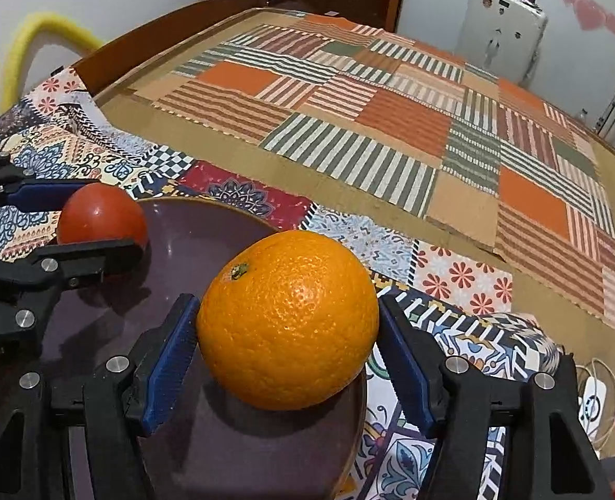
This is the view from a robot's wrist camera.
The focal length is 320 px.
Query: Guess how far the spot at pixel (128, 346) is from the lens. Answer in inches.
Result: 5.4 inches
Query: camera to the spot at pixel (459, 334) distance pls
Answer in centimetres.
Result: 16.7 centimetres
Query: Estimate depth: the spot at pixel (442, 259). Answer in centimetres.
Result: 42.2 centimetres
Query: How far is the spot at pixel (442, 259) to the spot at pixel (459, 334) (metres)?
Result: 0.276 metres
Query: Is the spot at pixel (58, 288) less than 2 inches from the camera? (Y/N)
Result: N
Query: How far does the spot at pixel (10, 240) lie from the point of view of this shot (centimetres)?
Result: 17.1 centimetres
